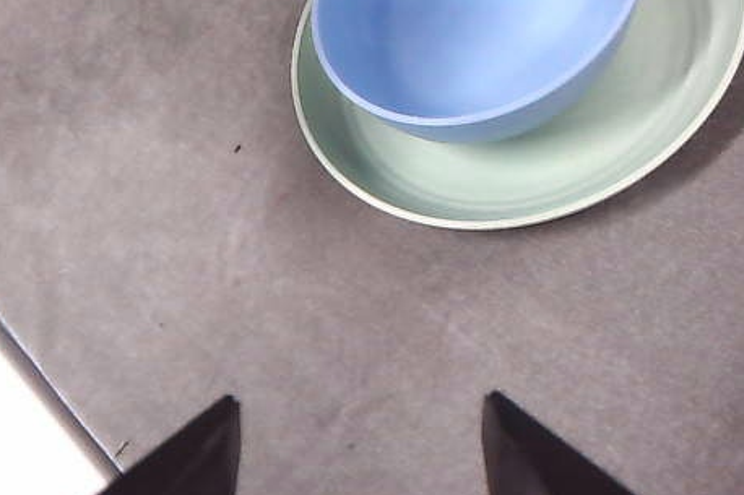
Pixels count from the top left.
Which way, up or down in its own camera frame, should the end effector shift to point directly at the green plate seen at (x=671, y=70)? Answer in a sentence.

To line up on the green plate, the camera view shows the gripper should go up.

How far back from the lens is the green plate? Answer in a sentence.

From the lens, the green plate is about 30.5 centimetres away.

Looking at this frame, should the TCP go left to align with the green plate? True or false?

false

